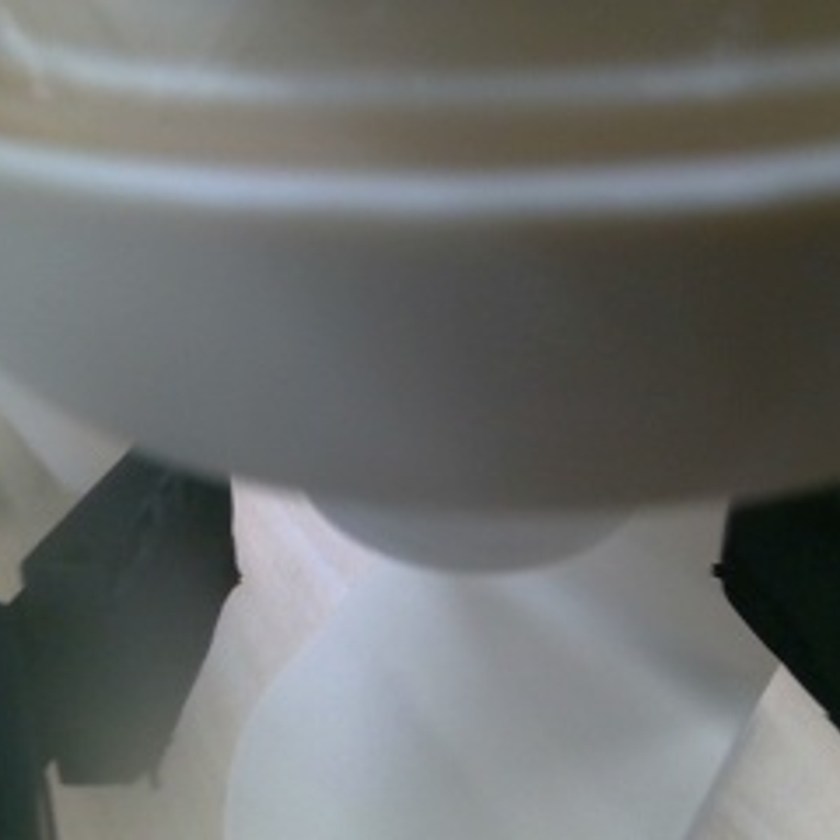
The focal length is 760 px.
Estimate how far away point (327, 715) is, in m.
0.193
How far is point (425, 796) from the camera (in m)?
0.178
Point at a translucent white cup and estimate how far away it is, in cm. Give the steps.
Position in the image: (495, 701)
Edge pixels: (281, 673), (771, 673)
Size in pixels = 771 - 281 = 490 px
Actual size ≈ 12.2 cm
Depth = focal length × actual size / size in pixels = 760 × 12.2 / 490 = 18.9 cm
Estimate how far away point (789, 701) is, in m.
0.197
